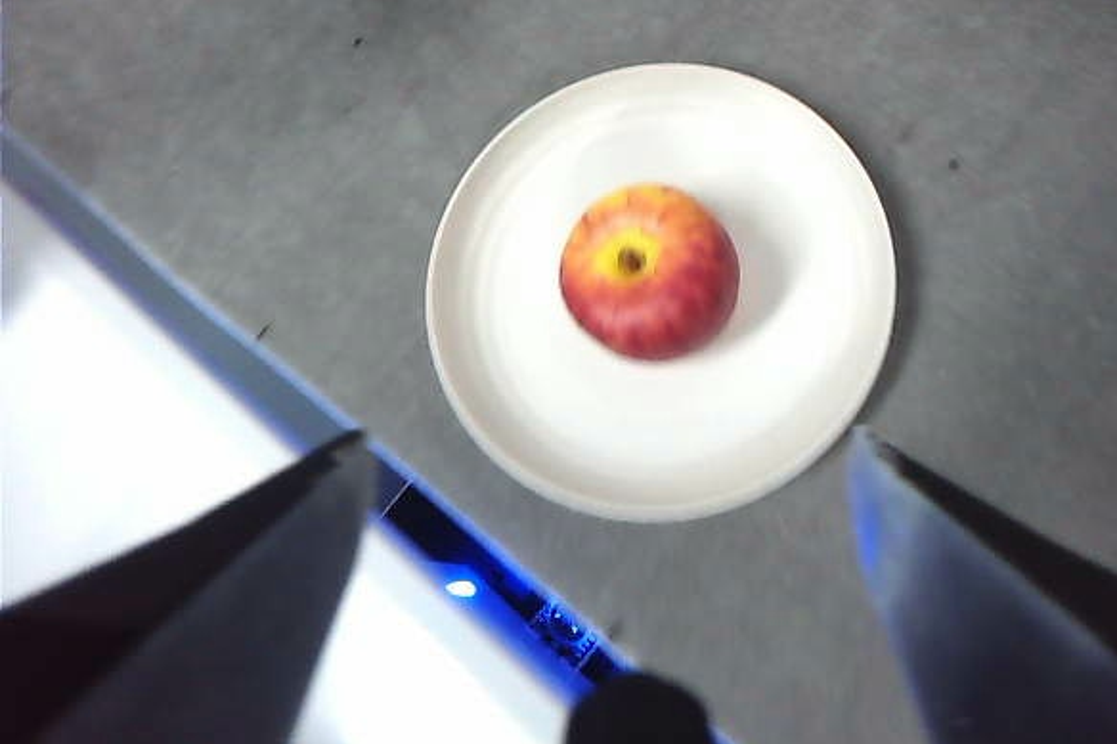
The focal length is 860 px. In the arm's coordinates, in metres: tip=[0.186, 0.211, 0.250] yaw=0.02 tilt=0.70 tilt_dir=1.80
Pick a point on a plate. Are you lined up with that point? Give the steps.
Plate: pixel (614, 437)
Spot straight below the gripper: (721, 524)
Gap right in the picture: about -0.043 m
Gap up in the picture: about 0.035 m
Picture right, in the arm's axes = (cos(yaw), sin(yaw)) = (cos(0.02), sin(0.02)) = (1.000, 0.020)
Picture up, in the arm's axes = (-sin(yaw), cos(yaw)) = (-0.020, 1.000)
Move = gap right * picture right + gap up * picture up = -0.043 * (1.000, 0.020) + 0.035 * (-0.020, 1.000) = (-0.044, 0.034) m
New position = tip + move = (0.186, 0.211) + (-0.044, 0.034) = (0.142, 0.245) m
Length of the move = sqrt((-0.044)^2 + 0.034^2) = 0.056 m
Lined up (within 0.02 m)? 0.056 >= 0.02, so no
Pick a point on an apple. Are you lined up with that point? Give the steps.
Apple: pixel (647, 259)
Spot straight below the gripper: (721, 524)
Gap right in the picture: about -0.021 m
Gap up in the picture: about 0.093 m
Picture right, in the arm's axes = (cos(yaw), sin(yaw)) = (cos(0.02), sin(0.02)) = (1.000, 0.020)
Picture up, in the arm's axes = (-sin(yaw), cos(yaw)) = (-0.020, 1.000)
Move = gap right * picture right + gap up * picture up = -0.021 * (1.000, 0.020) + 0.093 * (-0.020, 1.000) = (-0.023, 0.093) m
New position = tip + move = (0.186, 0.211) + (-0.023, 0.093) = (0.163, 0.304) m
Length of the move = sqrt((-0.023)^2 + 0.093^2) = 0.096 m
Lined up (within 0.02 m)? 0.096 >= 0.02, so no
